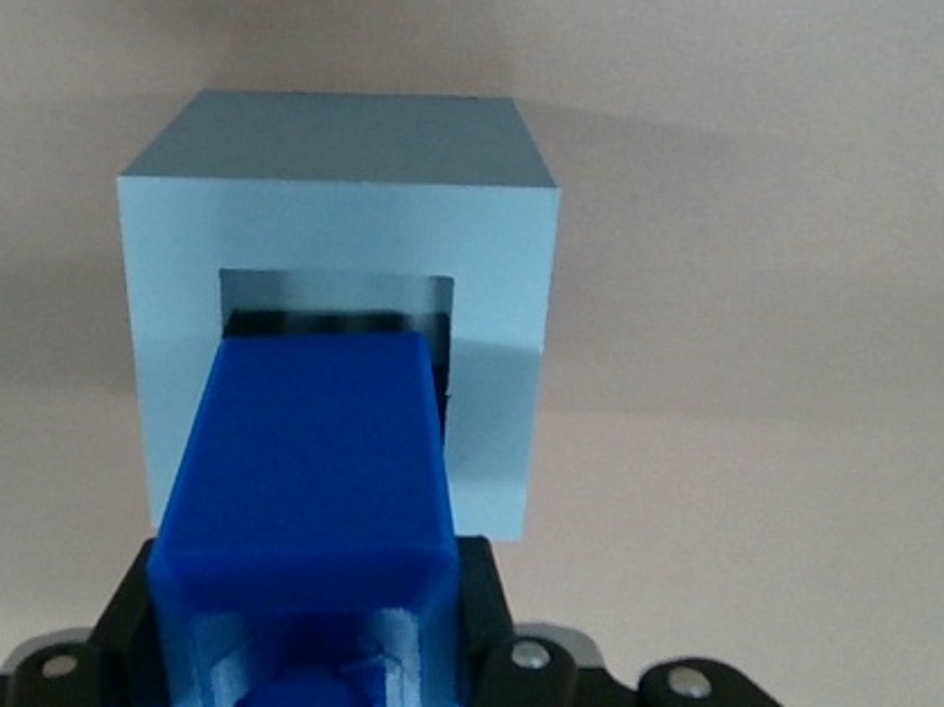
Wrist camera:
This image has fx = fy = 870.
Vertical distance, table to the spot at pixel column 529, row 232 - 7.9 cm
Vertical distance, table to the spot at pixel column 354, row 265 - 7.9 cm
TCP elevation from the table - 12.5 cm
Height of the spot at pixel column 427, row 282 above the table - 7.3 cm
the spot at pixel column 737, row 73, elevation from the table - 0.0 cm
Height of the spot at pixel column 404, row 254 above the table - 7.9 cm
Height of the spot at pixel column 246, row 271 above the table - 7.3 cm
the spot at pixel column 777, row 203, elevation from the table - 0.0 cm
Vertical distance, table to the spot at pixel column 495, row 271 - 7.9 cm
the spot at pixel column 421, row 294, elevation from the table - 7.2 cm
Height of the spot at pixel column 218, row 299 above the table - 7.8 cm
